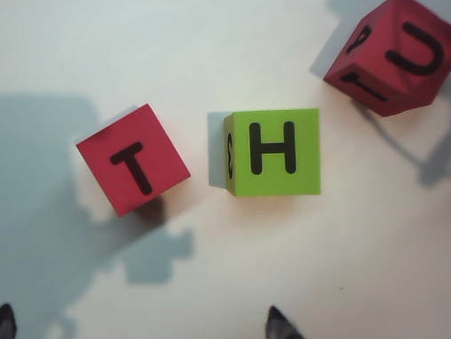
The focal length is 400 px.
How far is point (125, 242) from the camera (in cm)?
28.7
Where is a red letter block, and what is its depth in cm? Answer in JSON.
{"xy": [393, 65], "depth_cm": 23.6}
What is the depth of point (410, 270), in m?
0.286
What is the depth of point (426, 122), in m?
0.286
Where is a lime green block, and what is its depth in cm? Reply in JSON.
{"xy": [271, 145], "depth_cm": 23.6}
